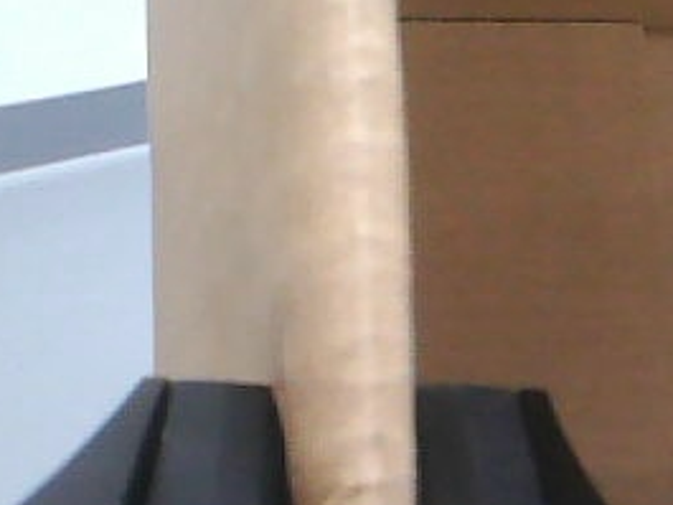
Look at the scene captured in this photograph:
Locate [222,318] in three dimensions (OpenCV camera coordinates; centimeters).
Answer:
(-1.2, 0.7, 13.3)

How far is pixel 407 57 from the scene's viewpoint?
1.152 feet

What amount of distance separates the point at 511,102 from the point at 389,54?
264mm

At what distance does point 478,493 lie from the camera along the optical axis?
93 millimetres

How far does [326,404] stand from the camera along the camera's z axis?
9.2 centimetres

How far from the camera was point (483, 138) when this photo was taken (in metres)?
0.354

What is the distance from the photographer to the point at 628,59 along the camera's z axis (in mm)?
366

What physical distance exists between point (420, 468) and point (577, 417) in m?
0.264

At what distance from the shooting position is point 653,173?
1.189ft

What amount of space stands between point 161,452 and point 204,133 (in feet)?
0.188

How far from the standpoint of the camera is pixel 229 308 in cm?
12.8

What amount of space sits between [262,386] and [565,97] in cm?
27.2

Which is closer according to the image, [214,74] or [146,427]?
[146,427]

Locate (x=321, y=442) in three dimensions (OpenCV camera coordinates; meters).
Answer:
(-0.001, 0.014, 0.091)

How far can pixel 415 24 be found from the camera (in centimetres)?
35.2

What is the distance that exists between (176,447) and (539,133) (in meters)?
0.275

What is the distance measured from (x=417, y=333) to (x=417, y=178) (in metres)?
0.044

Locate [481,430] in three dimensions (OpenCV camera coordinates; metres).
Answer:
(0.011, 0.014, 0.100)

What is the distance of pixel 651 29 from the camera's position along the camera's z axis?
0.371m
